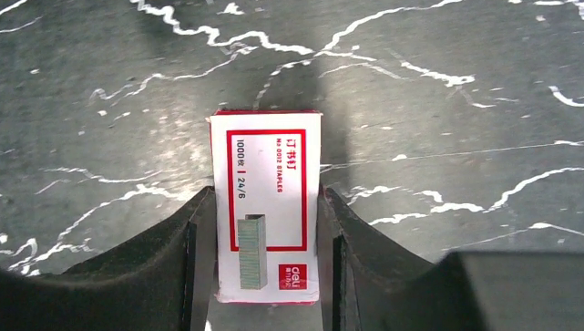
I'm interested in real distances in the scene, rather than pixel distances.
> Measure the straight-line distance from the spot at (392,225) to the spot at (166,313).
Around 102mm
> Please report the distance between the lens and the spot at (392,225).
Around 157mm
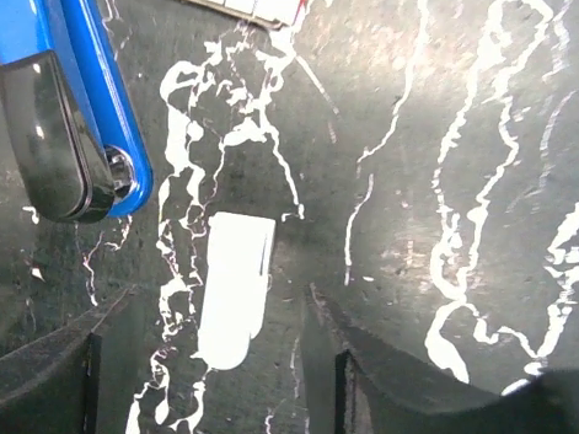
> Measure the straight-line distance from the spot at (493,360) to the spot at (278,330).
Around 105mm
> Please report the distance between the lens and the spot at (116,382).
Around 118mm
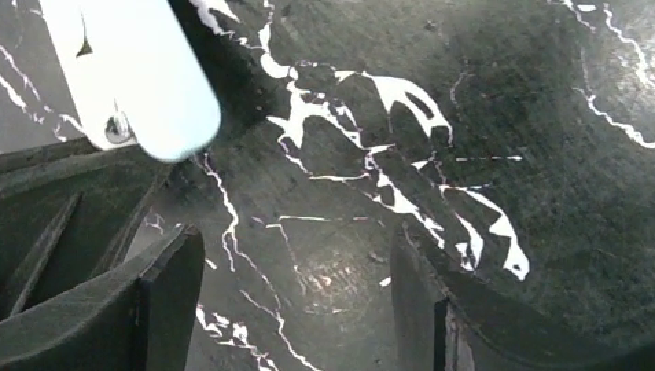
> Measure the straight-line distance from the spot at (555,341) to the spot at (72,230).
Around 155mm
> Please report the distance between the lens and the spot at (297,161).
Around 202mm
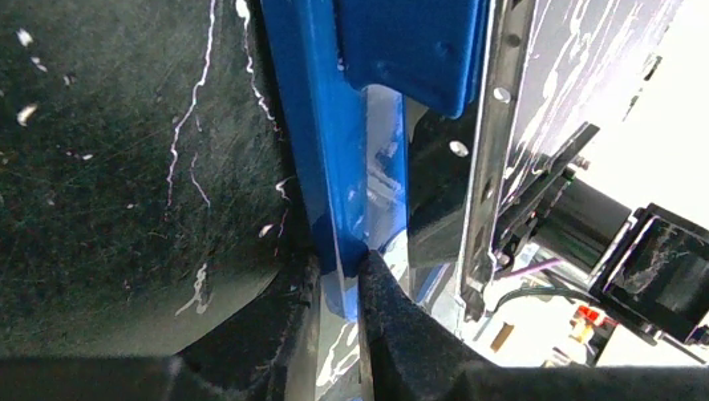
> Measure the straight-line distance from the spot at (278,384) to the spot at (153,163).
Around 38mm
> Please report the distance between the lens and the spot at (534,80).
Around 243mm
